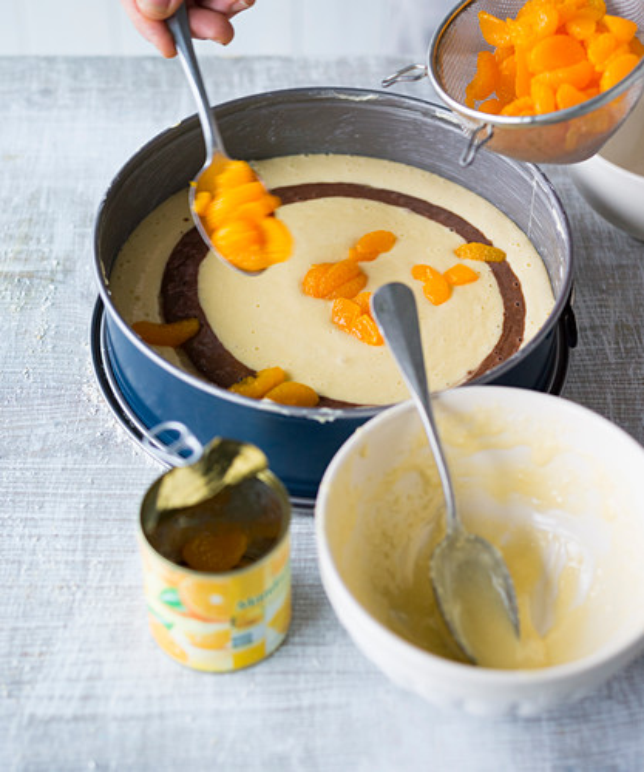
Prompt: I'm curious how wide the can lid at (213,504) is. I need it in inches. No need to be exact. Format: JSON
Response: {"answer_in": 3}

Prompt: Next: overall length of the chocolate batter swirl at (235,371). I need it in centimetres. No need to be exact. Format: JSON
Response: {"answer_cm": 19}

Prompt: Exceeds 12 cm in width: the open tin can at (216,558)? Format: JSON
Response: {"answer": false}

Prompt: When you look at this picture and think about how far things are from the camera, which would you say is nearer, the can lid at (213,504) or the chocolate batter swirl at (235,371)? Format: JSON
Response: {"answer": "can lid"}

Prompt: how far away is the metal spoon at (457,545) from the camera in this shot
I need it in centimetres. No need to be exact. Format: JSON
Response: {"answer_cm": 68}

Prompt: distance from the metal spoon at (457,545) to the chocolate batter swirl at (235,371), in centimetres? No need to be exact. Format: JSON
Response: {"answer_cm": 18}

